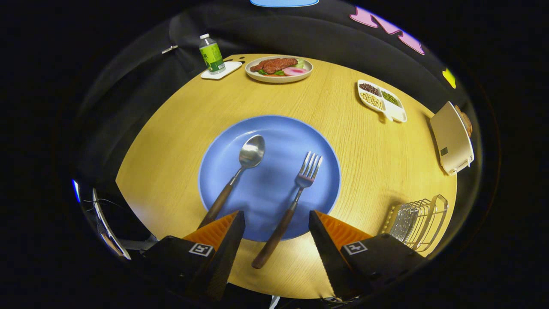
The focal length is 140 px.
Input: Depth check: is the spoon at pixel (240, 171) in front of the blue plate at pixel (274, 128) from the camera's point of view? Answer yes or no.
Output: yes
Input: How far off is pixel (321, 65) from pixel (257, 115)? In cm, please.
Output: about 38.0 cm
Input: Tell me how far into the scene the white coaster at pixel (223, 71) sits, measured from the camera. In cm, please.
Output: about 37.1 cm
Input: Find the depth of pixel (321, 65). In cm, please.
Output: about 38.6 cm
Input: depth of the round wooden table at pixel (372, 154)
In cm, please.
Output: about 21.7 cm
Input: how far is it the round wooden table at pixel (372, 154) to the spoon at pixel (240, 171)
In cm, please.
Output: about 23.3 cm
